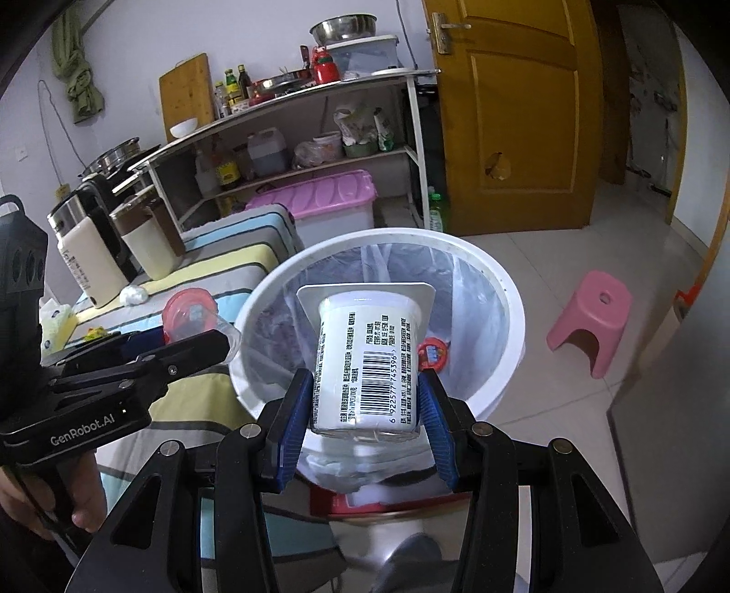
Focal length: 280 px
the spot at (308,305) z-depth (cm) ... 13.0
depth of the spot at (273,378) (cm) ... 24.6
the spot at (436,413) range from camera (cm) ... 8.8
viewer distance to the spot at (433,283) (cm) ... 31.3
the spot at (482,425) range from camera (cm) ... 7.8
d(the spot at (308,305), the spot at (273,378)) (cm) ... 14.6
